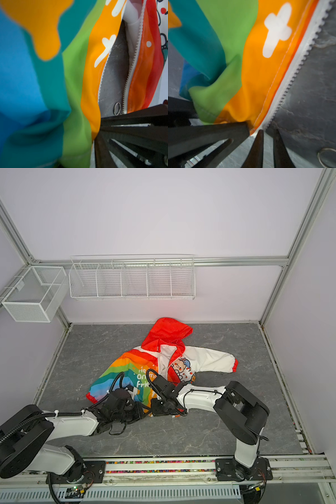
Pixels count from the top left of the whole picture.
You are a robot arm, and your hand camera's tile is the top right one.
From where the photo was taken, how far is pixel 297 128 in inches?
3.16

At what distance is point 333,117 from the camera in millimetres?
62

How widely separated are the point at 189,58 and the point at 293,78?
93mm

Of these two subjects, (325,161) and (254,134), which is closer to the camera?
(325,161)

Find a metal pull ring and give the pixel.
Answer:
(332,158)

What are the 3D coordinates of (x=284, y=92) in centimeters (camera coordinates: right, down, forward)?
(2.8, 0.7, 7.8)

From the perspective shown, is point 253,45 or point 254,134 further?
point 254,134

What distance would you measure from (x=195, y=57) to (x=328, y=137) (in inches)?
5.08

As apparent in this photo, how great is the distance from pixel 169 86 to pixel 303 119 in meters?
0.239

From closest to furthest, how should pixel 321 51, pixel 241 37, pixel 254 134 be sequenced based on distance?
pixel 321 51, pixel 241 37, pixel 254 134

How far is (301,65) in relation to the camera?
6.5 centimetres

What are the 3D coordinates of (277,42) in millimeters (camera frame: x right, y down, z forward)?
(19, -28, 64)

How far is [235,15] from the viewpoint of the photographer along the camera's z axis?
7.4cm

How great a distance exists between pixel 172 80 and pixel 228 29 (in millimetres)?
165

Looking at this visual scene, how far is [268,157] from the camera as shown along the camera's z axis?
110 mm

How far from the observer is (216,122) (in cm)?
9.3

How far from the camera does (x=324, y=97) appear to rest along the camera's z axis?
6.2 centimetres

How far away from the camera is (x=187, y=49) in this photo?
0.093 metres
